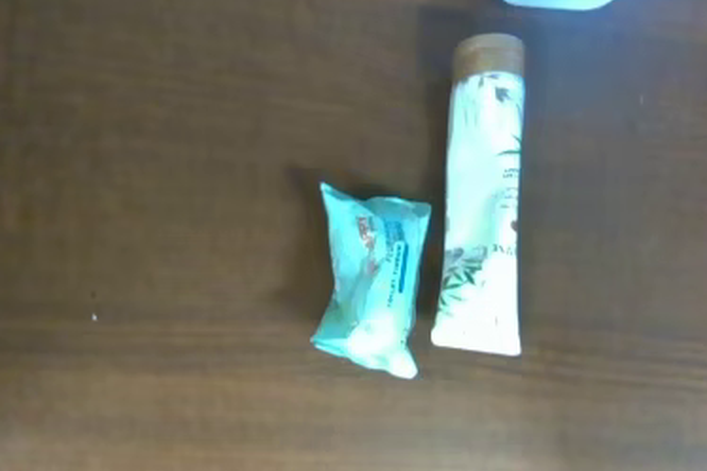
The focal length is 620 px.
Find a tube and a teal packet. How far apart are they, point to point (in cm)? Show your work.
Tube: pixel (479, 288), depth: about 40.0 cm
Teal packet: pixel (379, 226), depth: about 40.0 cm
Gap in the image plane: about 7.7 cm
Depth gap = 40.0 - 40.0 = 0.0 cm
Straight-line distance = sqrt(gap in the image plane^2 + depth gap^2) = sqrt(7.7^2 + 0.0^2) = 7.7 cm
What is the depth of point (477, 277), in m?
0.400
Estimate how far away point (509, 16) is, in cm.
46.5
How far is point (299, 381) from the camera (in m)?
0.431
